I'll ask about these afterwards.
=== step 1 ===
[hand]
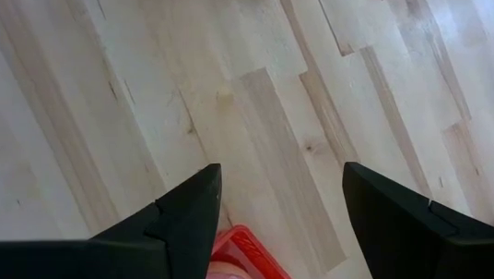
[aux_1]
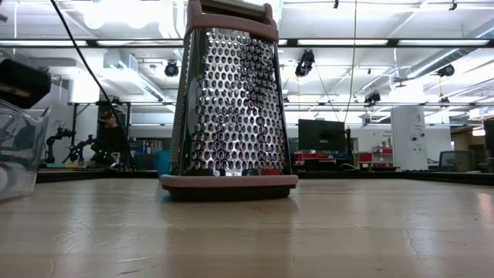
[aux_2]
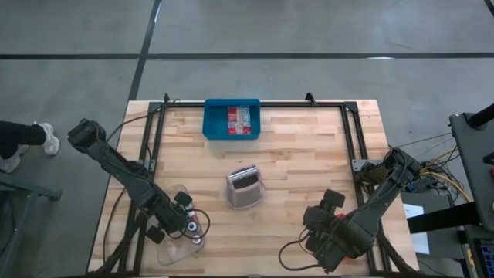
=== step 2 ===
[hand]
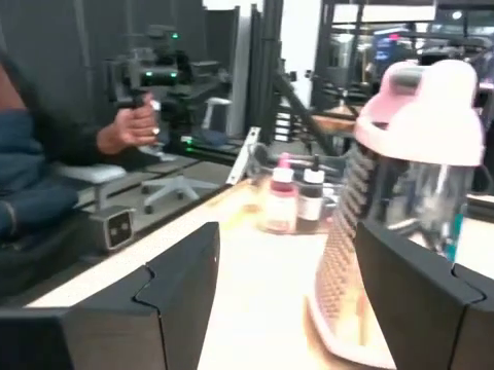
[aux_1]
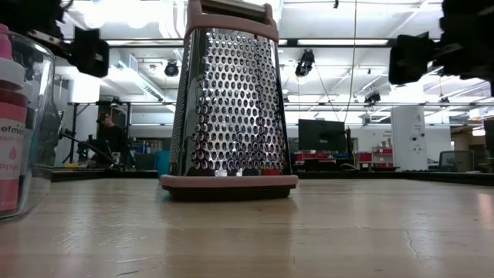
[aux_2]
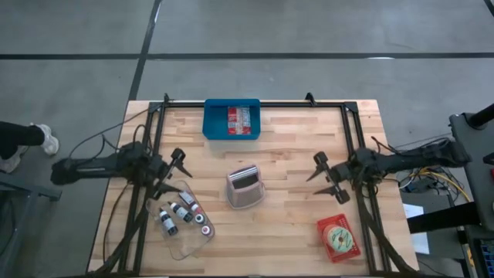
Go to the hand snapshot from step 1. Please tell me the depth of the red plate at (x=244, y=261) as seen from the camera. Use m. 0.277 metres
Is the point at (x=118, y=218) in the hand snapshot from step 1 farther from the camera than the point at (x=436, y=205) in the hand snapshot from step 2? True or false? true
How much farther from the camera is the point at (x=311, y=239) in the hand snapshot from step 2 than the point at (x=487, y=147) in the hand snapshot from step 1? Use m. 0.137 metres
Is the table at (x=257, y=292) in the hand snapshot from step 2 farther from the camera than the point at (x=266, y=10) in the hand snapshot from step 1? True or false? true
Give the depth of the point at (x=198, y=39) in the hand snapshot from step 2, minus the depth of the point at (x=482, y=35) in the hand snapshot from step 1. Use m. 3.215 metres
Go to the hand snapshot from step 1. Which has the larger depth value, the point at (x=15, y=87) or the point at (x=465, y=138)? the point at (x=465, y=138)
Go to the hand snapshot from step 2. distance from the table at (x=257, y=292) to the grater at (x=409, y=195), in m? 0.213 metres
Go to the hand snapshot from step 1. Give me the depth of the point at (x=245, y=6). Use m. 0.299 metres
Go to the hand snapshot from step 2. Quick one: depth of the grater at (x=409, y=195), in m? 0.235 metres
